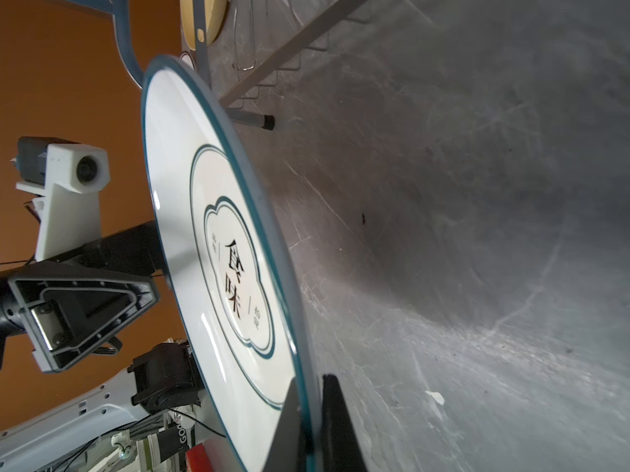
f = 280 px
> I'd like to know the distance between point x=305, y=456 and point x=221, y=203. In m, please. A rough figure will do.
Roughly 0.10m
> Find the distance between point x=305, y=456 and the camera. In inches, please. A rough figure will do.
Roughly 3in
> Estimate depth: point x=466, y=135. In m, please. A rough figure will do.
Roughly 0.16m
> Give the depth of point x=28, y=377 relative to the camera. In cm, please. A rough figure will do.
Roughly 61cm
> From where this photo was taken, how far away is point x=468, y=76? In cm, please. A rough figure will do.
Roughly 16cm
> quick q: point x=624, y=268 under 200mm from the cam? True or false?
True
